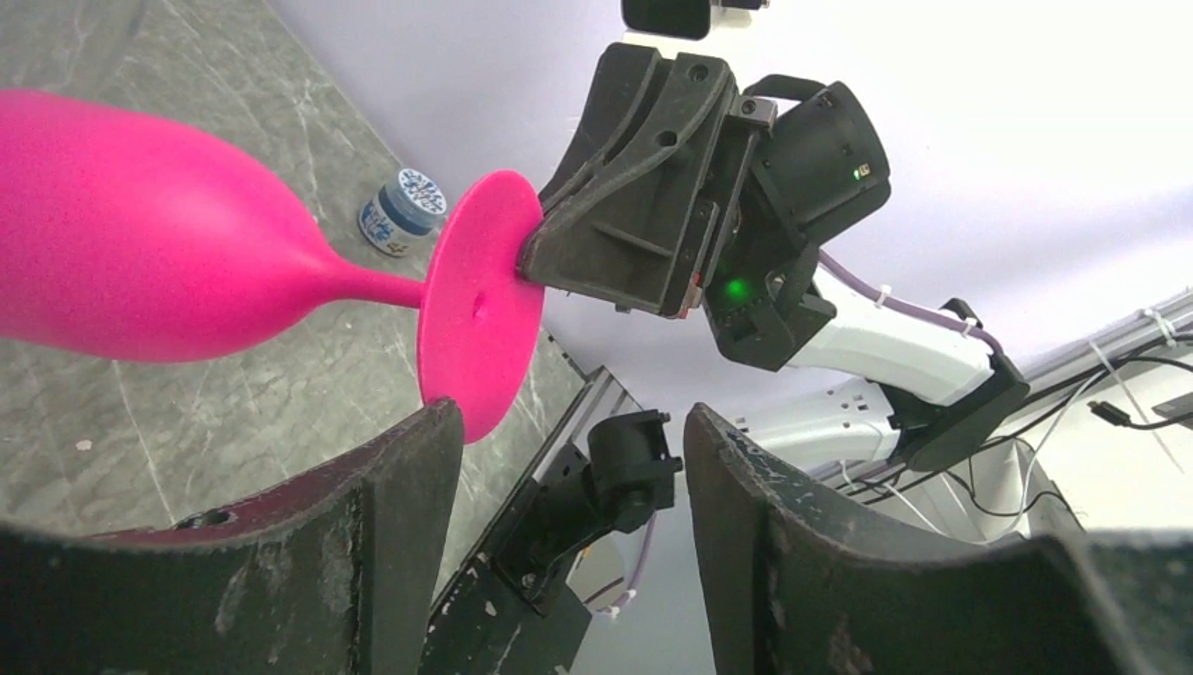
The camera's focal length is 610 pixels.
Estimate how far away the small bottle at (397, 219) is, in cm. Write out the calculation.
Physical size ≈ 8.8 cm
Edge pixels: (373, 244), (434, 183)
Size in pixels = √((434 - 373)² + (244 - 183)²) = 86 px
Distance = focal length · physical size / size in pixels = 610 · 8.8 / 86 = 62.4 cm
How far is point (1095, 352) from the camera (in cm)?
63.7
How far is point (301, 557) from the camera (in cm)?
7.0
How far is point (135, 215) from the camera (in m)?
0.146
